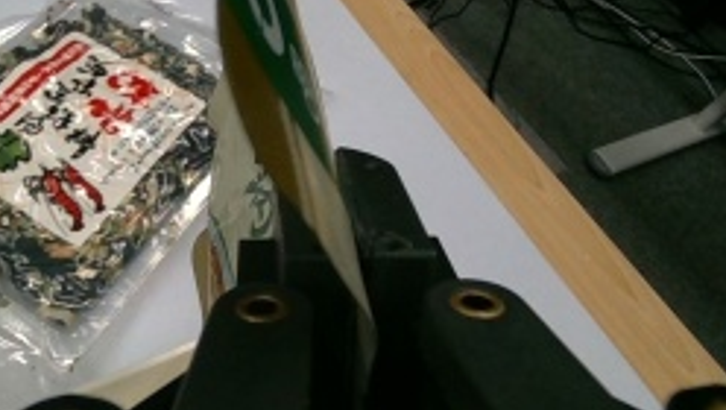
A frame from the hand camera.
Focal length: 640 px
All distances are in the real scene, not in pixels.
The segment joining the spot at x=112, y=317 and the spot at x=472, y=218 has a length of 0.23 meters.
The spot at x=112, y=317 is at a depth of 0.29 meters.
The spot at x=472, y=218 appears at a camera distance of 0.41 meters.
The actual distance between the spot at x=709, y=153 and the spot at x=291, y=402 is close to 1.83 meters.
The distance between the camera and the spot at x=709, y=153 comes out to 1.67 meters.
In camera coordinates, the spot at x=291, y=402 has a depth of 0.06 meters.
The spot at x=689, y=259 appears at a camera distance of 1.46 meters.
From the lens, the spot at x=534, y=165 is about 0.48 meters away.
